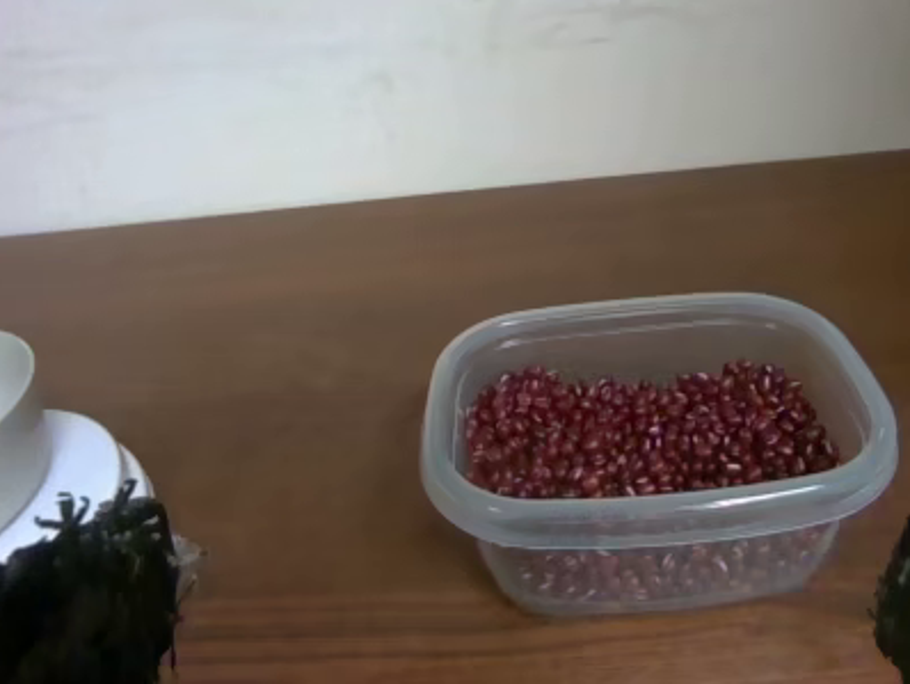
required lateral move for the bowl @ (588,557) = right
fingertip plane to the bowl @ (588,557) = 0.11 m
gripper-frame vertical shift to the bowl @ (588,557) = 0.12 m down
